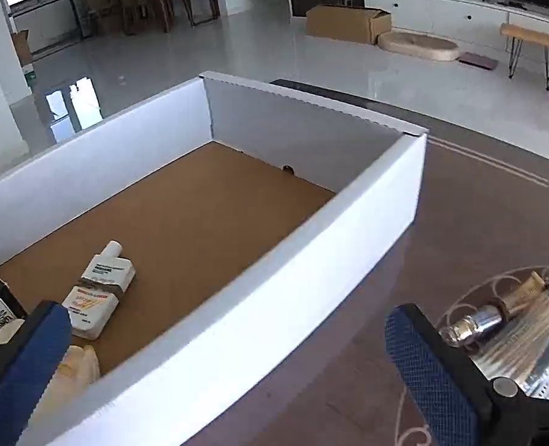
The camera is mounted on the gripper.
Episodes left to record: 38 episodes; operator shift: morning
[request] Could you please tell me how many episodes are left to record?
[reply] There are 38 episodes left to record.
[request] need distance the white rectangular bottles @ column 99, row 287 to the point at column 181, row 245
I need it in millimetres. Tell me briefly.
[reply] 92 millimeters
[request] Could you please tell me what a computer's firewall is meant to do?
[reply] Filter network traffic
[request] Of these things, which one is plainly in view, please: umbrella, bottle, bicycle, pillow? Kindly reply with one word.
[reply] Bottle
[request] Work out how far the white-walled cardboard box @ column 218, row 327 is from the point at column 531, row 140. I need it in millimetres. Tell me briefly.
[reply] About 1799 millimeters.
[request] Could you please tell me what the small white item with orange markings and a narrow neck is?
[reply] It appears to be a small white plastic bottle with a printed label.
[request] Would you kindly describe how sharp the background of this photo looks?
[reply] The background looks somewhat soft and lacks fine detail.
